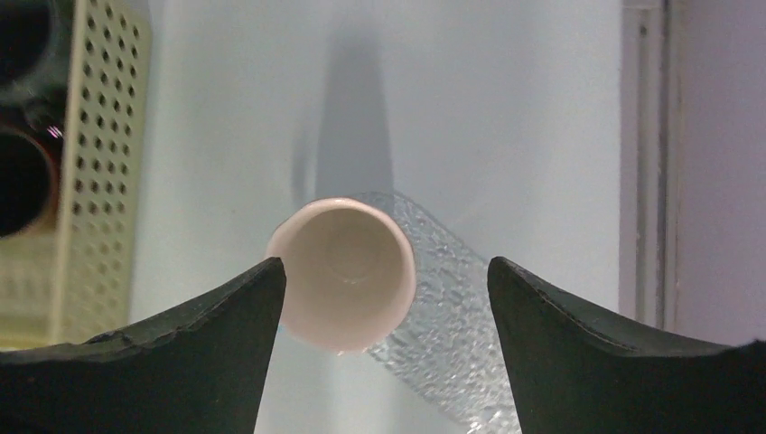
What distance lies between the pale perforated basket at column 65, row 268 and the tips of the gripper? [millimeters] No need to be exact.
217 millimetres
